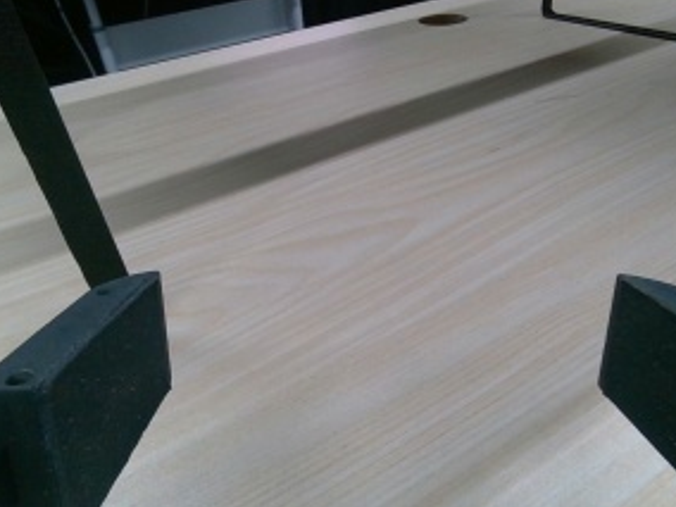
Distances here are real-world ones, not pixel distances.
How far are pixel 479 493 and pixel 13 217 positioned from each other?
233 mm

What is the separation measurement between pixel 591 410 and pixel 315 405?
0.240ft

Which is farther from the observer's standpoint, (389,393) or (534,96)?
(534,96)

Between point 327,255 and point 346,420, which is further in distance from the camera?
point 327,255

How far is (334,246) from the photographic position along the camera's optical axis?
0.202 meters

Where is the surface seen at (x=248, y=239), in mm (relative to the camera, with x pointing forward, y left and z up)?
(210, 36, 6)

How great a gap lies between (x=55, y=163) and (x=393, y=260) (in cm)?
11.4

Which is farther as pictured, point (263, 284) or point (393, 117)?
point (393, 117)

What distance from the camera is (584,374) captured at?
0.144 m

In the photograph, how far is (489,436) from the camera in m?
0.131

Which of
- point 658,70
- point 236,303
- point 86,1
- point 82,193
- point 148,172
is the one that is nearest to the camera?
point 82,193

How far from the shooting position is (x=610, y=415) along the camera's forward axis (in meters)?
0.133

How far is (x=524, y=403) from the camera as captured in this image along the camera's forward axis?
0.138m

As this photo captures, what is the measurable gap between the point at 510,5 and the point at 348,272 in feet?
1.396

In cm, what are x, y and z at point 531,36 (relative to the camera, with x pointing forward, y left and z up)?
(40.3, -15.1, 16.9)

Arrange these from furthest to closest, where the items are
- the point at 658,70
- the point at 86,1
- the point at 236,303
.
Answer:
the point at 86,1, the point at 658,70, the point at 236,303

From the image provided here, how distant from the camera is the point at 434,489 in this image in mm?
120

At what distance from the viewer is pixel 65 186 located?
0.425 ft

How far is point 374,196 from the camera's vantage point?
0.751ft

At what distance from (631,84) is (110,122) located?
323mm

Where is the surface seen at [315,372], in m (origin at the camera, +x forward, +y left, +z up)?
(0.151, 0.007, -0.035)

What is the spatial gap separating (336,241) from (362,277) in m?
0.025

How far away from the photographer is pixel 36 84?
4.63 inches
